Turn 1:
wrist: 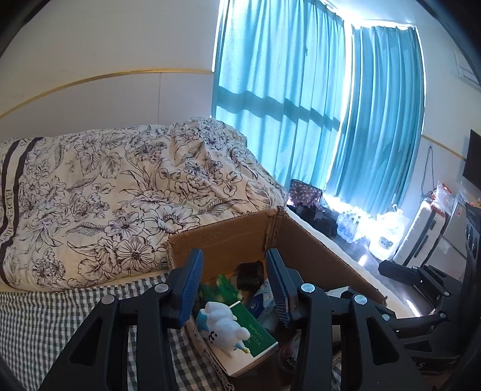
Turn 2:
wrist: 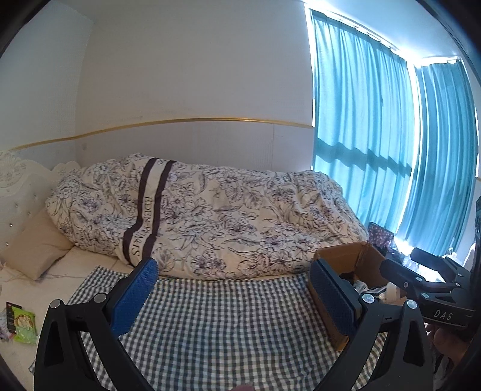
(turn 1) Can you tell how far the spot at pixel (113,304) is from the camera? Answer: 61 mm.
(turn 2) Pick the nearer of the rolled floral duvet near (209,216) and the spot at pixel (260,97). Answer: The rolled floral duvet near (209,216).
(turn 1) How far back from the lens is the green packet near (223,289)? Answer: 311 mm.
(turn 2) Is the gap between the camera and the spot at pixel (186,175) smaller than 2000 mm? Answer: Yes.
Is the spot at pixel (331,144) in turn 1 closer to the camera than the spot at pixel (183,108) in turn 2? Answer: No.
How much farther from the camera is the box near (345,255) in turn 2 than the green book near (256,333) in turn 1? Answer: 322 mm.
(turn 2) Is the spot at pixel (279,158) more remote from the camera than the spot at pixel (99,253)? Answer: Yes.
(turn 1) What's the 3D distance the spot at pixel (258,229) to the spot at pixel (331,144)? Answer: 1933 mm.
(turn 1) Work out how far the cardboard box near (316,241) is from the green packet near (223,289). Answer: 184 mm.
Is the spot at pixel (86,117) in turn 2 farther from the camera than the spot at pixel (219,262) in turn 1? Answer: Yes.
